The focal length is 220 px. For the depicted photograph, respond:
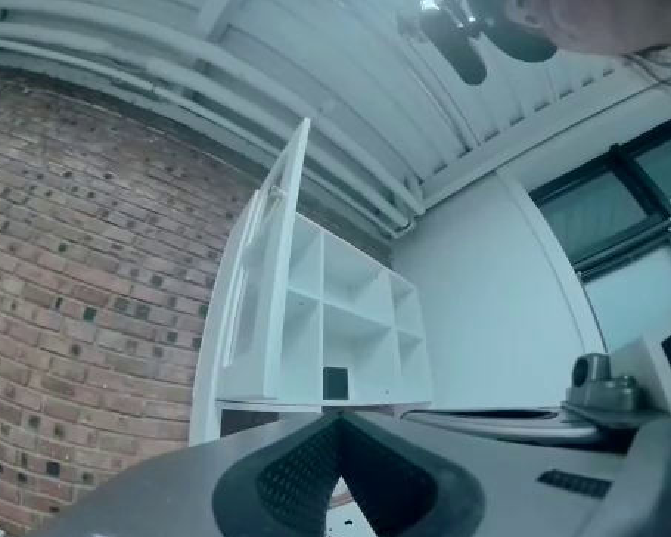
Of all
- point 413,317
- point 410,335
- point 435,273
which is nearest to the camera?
point 410,335

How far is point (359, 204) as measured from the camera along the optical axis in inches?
62.04

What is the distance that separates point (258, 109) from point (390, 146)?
99.2cm

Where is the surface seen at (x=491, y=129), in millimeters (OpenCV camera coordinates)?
(1163, -1096, 1386)

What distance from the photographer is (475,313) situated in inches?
47.86

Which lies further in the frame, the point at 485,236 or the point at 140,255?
the point at 485,236

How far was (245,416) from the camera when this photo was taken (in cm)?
62.1

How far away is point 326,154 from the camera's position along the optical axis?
4.114 ft

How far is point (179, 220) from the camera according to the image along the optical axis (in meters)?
0.810

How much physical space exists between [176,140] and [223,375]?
1232 mm

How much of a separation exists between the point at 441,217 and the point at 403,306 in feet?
3.003

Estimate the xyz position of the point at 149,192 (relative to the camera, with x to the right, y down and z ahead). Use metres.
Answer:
(-0.761, -0.341, 0.762)

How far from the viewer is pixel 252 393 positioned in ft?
0.698

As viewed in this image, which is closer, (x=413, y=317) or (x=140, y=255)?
(x=140, y=255)

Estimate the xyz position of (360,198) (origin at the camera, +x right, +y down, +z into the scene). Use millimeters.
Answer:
(176, -501, 1573)

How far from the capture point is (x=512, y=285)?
1.109 metres

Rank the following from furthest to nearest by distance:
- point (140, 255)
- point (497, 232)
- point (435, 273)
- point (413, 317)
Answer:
point (435, 273) > point (497, 232) > point (413, 317) > point (140, 255)

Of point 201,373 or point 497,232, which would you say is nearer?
point 201,373

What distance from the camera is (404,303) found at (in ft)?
4.076

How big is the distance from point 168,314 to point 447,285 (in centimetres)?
156.3

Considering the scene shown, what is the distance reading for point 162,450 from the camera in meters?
0.421

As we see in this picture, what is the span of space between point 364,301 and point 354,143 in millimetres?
882

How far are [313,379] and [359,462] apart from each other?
55.6 centimetres
